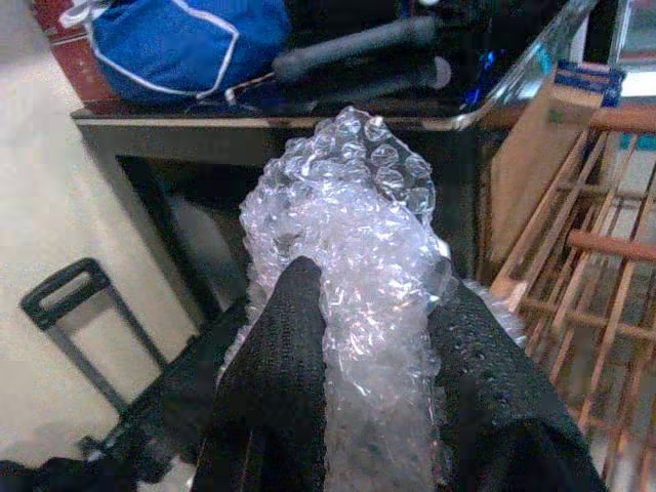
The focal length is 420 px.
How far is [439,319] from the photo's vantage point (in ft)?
0.247

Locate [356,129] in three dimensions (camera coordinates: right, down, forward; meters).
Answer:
(0.008, -0.037, 0.131)

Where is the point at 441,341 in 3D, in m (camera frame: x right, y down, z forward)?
(0.019, 0.017, 0.072)

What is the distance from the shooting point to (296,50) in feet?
1.590

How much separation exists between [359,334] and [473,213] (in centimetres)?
34.1

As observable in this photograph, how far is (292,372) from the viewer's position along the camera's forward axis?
0.209 feet

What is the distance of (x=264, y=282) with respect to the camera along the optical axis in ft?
0.368

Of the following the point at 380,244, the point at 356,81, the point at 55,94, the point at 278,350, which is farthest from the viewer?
the point at 55,94

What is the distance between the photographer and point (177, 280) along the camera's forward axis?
91.0cm

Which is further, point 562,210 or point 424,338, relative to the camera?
point 562,210

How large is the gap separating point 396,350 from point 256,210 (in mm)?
64

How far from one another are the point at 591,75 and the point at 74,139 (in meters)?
1.025

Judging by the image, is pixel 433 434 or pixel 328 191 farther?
pixel 328 191

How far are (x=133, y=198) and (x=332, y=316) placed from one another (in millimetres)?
805

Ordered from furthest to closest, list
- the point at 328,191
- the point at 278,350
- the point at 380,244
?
the point at 328,191 > the point at 380,244 > the point at 278,350

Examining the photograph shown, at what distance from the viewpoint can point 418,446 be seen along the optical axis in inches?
2.88

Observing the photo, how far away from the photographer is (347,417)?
0.077 meters

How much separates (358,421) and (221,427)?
0.088 ft

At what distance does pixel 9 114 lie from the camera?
2.242ft

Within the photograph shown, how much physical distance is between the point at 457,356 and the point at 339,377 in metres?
0.023

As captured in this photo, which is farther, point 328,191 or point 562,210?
point 562,210

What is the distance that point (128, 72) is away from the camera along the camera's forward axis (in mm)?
560

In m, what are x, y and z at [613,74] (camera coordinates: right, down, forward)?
(0.574, -0.351, 0.835)
